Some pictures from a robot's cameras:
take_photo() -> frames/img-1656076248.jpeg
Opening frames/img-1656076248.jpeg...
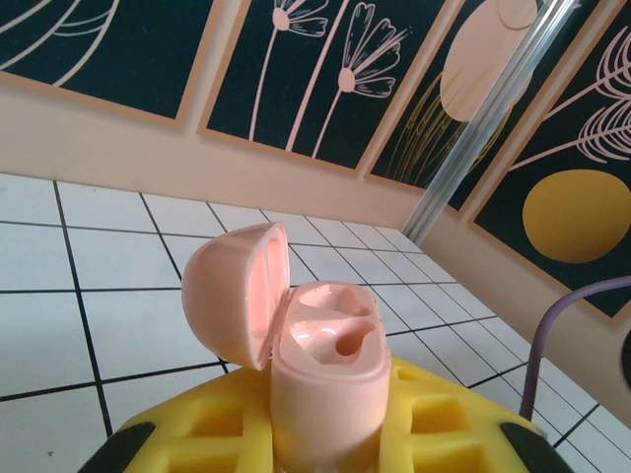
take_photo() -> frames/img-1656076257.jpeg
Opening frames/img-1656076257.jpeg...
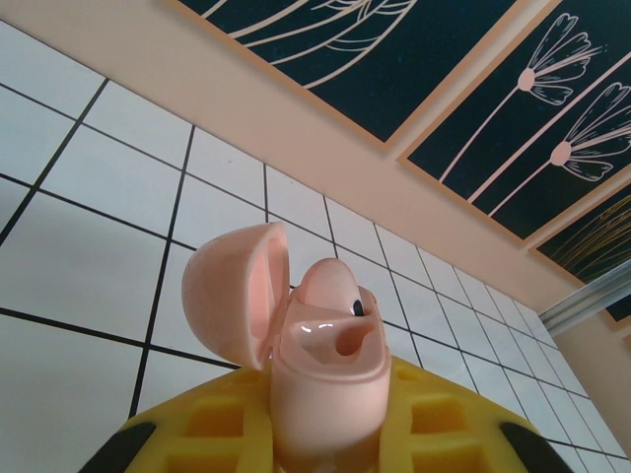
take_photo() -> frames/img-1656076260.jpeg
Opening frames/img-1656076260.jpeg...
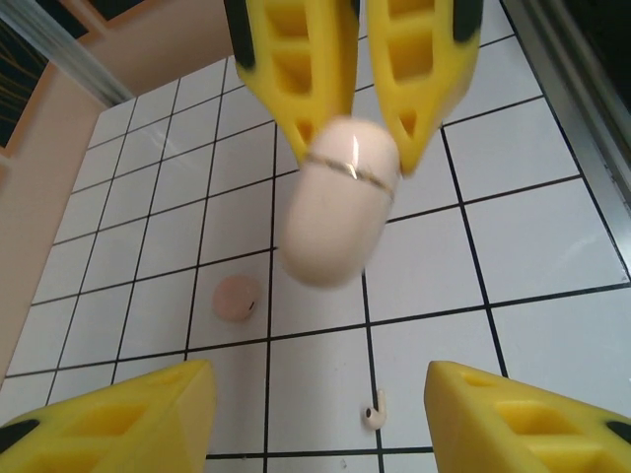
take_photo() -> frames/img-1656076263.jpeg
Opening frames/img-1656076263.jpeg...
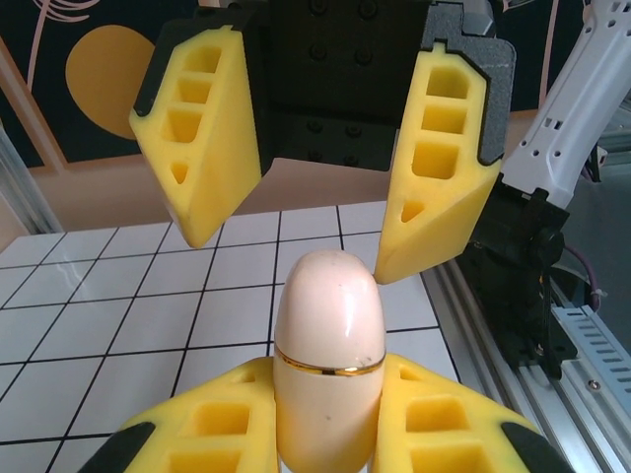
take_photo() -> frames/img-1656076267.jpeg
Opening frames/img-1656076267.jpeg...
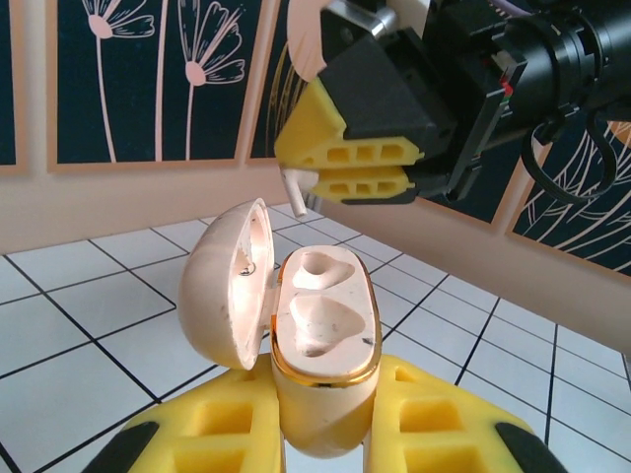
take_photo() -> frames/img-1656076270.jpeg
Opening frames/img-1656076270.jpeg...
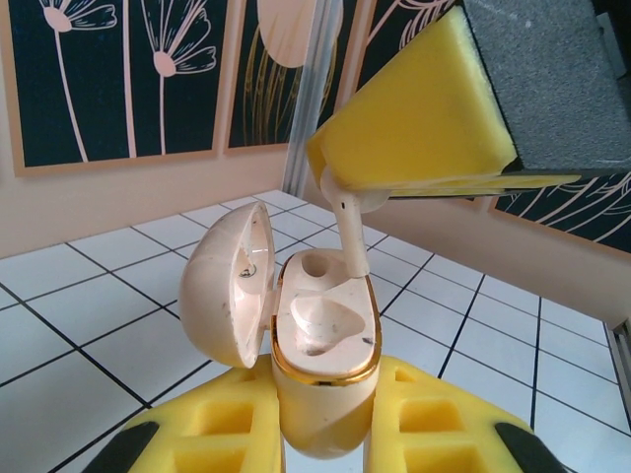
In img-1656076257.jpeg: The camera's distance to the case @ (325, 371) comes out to 0.060 m.
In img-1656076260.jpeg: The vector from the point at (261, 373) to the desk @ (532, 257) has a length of 0.258 m.
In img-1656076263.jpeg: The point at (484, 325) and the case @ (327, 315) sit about 0.430 m from each other.
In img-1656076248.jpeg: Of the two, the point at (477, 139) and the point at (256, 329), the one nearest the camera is the point at (256, 329).
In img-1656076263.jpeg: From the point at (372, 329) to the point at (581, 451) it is 0.372 m.
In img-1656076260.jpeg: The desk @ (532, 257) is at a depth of 0.315 m.
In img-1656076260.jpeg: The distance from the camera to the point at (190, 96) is 0.648 m.
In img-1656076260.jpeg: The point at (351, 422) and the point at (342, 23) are 0.294 m apart.
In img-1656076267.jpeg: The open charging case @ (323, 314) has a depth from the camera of 0.086 m.
